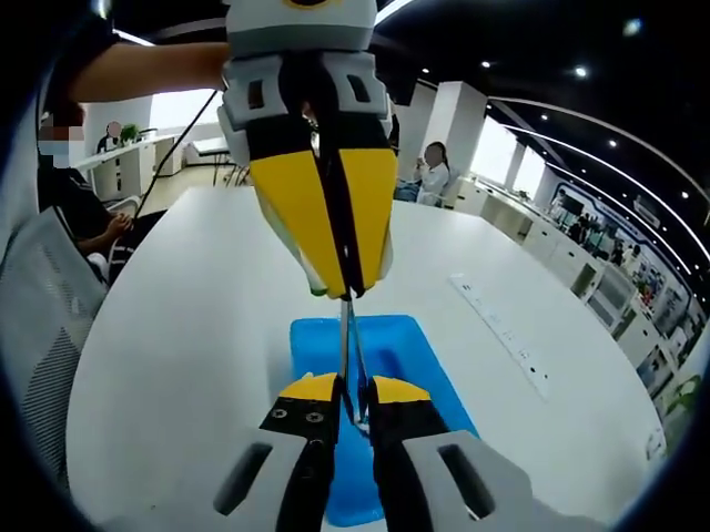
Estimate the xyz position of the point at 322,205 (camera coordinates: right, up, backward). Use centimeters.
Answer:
(-1.1, 2.0, -6.8)

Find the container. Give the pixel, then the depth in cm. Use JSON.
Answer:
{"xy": [399, 355], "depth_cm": 23.4}

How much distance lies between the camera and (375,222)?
0.073 metres

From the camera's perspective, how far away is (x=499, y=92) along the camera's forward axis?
2626mm

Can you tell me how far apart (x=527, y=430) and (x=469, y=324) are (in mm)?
187

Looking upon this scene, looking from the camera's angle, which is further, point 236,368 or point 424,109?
point 424,109

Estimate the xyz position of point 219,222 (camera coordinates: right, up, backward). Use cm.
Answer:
(-27.5, 9.8, -40.4)

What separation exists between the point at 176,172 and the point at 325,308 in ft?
14.263

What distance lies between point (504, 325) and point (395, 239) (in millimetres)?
288

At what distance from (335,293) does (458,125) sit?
4.353 m

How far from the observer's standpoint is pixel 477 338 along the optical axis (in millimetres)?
299

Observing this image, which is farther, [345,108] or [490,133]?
[490,133]

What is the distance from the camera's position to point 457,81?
276.6 centimetres

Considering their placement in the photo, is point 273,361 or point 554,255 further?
point 554,255

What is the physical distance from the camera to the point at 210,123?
113.80 inches

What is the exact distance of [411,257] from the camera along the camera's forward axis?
1.491ft

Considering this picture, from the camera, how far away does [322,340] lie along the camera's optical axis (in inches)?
8.19

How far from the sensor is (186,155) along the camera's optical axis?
3.048 meters
